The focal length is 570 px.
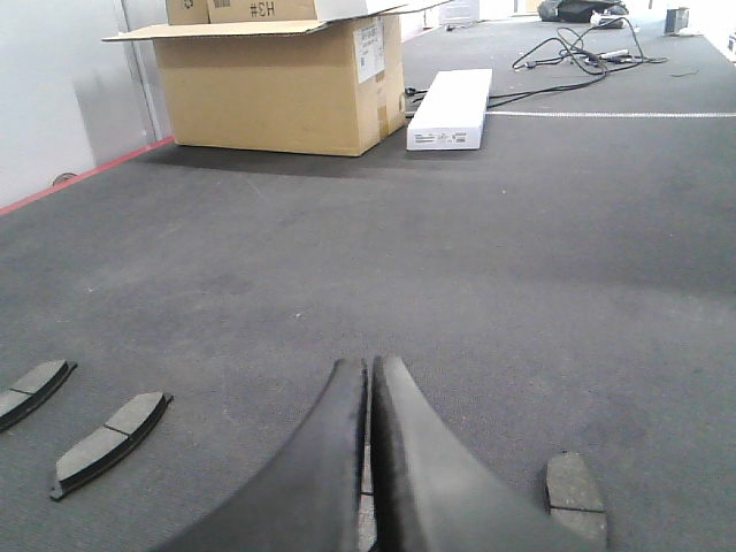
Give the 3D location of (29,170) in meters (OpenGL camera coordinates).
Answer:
(-0.633, 0.164, -1.073)

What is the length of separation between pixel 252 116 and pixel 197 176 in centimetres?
17.6

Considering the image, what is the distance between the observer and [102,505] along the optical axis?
409mm

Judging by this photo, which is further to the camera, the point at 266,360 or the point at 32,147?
the point at 32,147

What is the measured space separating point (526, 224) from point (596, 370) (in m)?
0.310

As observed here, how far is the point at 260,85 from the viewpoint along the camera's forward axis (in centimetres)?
110.5

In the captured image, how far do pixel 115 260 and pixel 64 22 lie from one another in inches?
25.14

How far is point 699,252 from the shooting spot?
66.2 cm

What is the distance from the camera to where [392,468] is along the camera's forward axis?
86 mm

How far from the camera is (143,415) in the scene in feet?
1.544

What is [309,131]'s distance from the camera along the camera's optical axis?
1.110m

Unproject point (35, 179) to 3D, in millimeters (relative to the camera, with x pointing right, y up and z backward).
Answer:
(-629, 148, -1084)

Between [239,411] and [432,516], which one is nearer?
[432,516]

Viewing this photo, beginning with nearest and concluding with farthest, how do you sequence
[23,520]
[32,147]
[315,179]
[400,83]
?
[23,520] → [315,179] → [32,147] → [400,83]

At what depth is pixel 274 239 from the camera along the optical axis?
78.5cm

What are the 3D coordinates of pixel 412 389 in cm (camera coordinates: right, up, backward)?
(0.9, -2.6, -11.1)

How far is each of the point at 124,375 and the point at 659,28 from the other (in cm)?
246.6

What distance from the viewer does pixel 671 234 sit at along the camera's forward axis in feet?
2.325

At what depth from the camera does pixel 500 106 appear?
1373mm

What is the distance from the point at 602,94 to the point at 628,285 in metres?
0.919

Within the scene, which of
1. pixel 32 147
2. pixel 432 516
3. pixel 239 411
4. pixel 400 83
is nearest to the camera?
pixel 432 516

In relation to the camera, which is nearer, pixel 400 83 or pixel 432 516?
pixel 432 516

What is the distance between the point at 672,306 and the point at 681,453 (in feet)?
0.665
